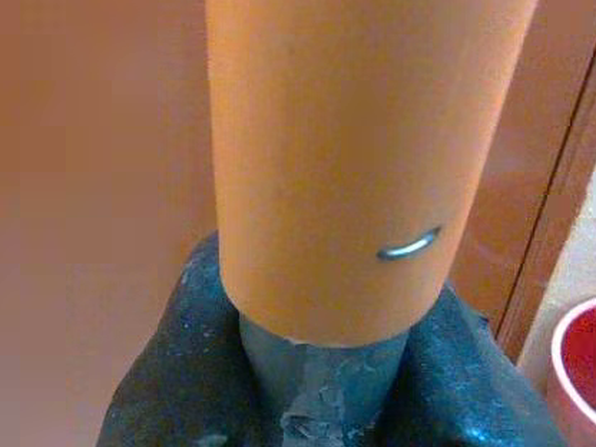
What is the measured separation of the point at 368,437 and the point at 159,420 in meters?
0.03

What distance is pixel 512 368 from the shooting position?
68 mm

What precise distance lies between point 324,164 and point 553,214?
27.80 inches

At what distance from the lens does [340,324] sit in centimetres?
6.2

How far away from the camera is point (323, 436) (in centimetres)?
7.2

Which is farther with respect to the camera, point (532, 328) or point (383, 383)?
point (532, 328)

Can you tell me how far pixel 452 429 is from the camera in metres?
0.06

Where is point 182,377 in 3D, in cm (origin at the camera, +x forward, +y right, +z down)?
(6.2, -1.3, 1.7)

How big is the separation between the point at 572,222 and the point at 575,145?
11.4 centimetres

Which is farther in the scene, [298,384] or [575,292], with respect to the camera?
[575,292]

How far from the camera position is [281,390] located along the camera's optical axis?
0.223 ft

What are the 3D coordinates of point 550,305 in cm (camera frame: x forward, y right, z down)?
(81.5, 34.1, 11.2)

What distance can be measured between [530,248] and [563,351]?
5.94 inches

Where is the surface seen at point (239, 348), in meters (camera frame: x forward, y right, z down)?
(0.068, -0.007, 0.015)

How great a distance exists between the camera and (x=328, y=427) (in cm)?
7.1

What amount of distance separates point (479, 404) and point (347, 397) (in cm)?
1.5

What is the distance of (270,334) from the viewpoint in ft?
0.21

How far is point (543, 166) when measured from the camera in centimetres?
66.6

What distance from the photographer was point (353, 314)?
0.202ft

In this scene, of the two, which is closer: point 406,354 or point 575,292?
point 406,354

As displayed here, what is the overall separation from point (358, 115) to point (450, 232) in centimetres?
1.6
